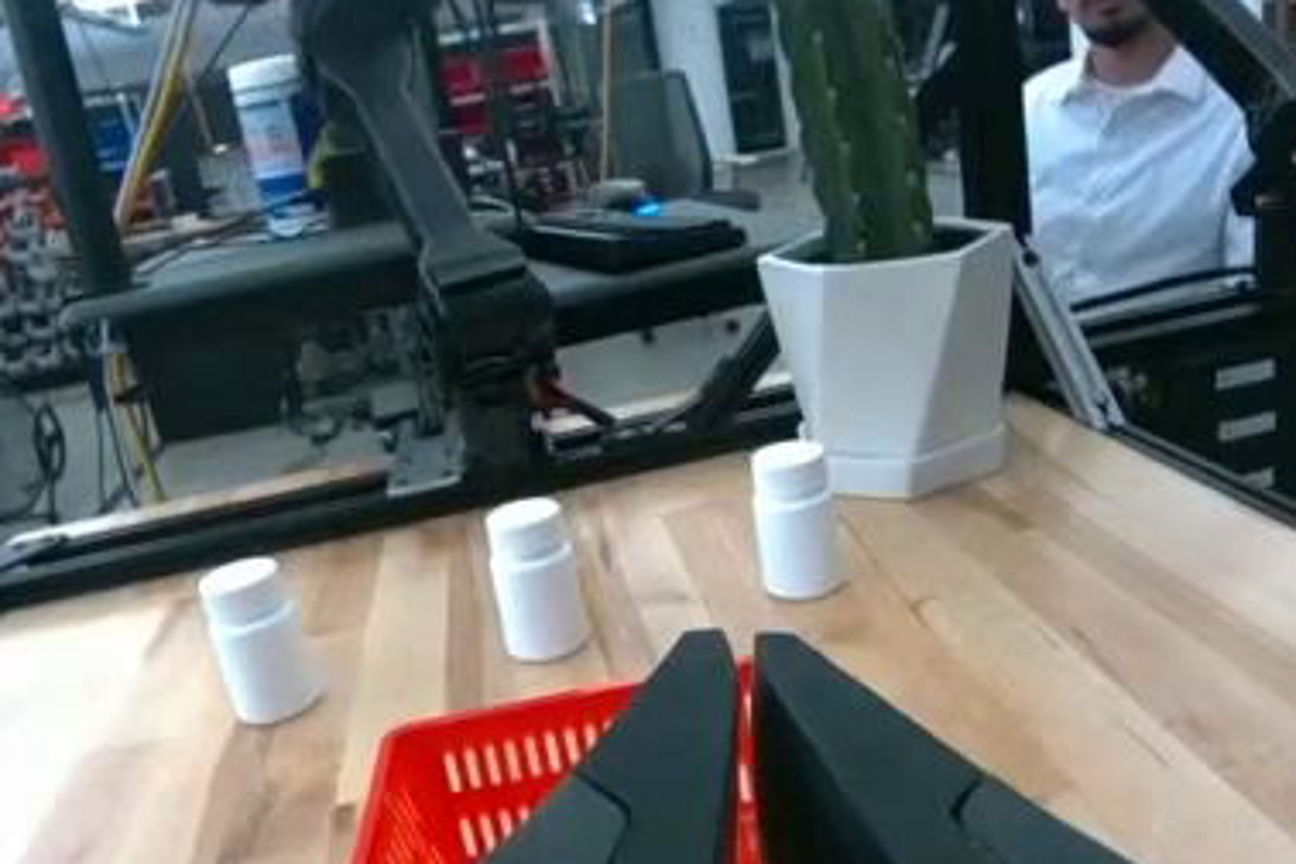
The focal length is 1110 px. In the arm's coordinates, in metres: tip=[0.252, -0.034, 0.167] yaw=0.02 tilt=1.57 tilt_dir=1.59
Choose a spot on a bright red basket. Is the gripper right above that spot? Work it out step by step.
Bright red basket: pixel (468, 769)
Going straight down, the gripper lands: below the image
Error right in the image ≈ -0.090 m
Error up in the image ≈ 0.207 m
Image right, in the arm's axes = (cos(yaw), sin(yaw)) = (cos(0.02), sin(0.02)) = (1.000, 0.020)
Image up, in the arm's axes = (-sin(yaw), cos(yaw)) = (-0.020, 1.000)
Move = error right · image right + error up · image up = -0.090 · (1.000, 0.020) + 0.207 · (-0.020, 1.000) = (-0.094, 0.205) m
New position = tip + move = (0.252, -0.034) + (-0.094, 0.205) = (0.158, 0.171) m
Distance to move = √((-0.094)² + 0.205²) = 0.226 m
Lined up (within 0.02 m)? 0.226 ≥ 0.02, so no
